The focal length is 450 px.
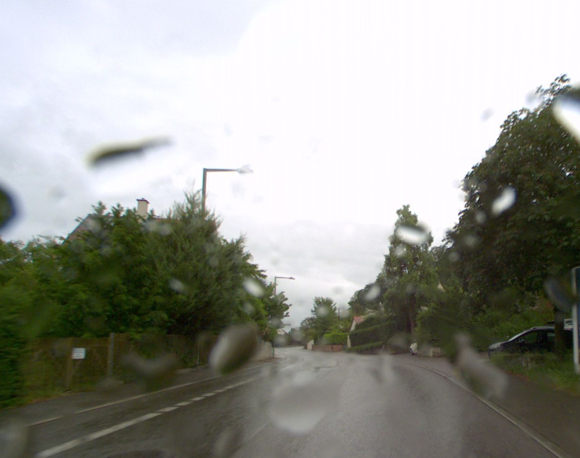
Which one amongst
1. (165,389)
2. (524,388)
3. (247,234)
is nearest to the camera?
(524,388)

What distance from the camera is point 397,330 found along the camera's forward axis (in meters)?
45.4

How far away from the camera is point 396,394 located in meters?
9.24

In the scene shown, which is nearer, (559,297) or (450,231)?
(559,297)

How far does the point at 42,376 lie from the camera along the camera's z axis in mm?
10260

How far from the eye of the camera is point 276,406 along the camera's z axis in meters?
8.29

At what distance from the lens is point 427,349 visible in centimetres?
2901

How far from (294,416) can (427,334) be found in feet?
77.1

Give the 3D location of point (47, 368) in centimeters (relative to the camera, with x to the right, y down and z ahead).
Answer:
(-509, 302, 1037)

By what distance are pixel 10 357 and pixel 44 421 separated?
78.4 inches

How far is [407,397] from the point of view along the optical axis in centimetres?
878

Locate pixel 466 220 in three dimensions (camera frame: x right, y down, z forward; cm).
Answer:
(579, -36, 1412)

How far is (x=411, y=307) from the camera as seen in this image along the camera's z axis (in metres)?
45.9

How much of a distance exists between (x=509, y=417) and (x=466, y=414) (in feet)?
2.42

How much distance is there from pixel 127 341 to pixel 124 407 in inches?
173

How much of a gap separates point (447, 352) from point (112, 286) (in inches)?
857

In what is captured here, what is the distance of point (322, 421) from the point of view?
6.76 metres

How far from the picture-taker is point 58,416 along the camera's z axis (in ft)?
26.3

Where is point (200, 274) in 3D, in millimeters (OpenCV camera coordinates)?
(-2724, 1495, 14973)

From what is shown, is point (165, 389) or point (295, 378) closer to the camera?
point (165, 389)

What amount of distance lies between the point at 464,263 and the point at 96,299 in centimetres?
1240

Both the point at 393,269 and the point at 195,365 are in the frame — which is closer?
the point at 195,365

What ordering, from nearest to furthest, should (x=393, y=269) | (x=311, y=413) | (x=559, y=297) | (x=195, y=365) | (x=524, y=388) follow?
1. (x=311, y=413)
2. (x=524, y=388)
3. (x=559, y=297)
4. (x=195, y=365)
5. (x=393, y=269)
